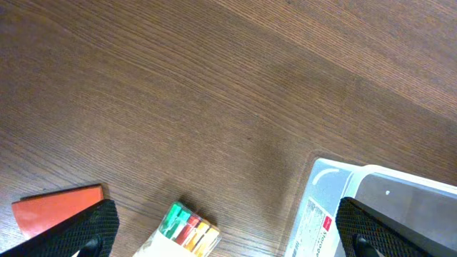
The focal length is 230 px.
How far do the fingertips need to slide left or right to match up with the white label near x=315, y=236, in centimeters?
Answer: My estimate is 8.7 cm to the right.
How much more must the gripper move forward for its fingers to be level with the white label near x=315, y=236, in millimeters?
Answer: 90 mm forward.
